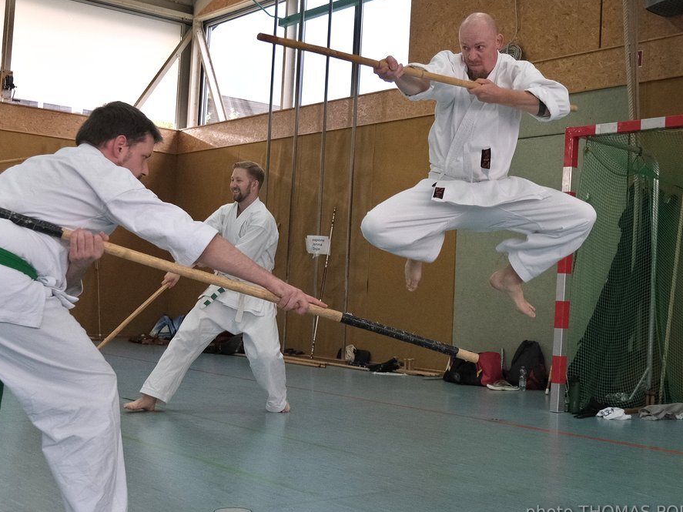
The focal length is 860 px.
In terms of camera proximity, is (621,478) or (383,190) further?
(383,190)

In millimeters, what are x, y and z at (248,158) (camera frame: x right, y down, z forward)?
(-1428, -1486, 13107)

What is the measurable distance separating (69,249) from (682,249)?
637cm

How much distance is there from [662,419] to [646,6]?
13.0ft

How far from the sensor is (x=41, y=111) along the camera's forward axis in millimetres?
12997

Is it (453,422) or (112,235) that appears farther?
(112,235)

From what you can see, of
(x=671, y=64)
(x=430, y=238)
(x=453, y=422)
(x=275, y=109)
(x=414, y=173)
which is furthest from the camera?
(x=275, y=109)

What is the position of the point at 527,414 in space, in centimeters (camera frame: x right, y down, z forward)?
(149, 127, 693)

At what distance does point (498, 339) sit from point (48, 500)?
6773mm

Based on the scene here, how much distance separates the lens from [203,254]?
9.23 ft

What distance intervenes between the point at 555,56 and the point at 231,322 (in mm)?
5136

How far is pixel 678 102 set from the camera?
8.17m

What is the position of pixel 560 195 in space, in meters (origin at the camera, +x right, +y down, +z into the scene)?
(1.16, -0.32, 4.60)

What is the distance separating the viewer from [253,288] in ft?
10.5

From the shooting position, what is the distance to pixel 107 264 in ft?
44.8

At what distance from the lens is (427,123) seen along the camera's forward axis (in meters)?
10.5

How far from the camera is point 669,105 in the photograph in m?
8.25

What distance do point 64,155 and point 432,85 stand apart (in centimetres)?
229

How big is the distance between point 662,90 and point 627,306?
7.39ft

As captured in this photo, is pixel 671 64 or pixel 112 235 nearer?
pixel 671 64

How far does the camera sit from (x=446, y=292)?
10175 millimetres

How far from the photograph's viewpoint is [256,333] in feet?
20.0

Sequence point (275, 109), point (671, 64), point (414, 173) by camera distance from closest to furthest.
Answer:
point (671, 64), point (414, 173), point (275, 109)
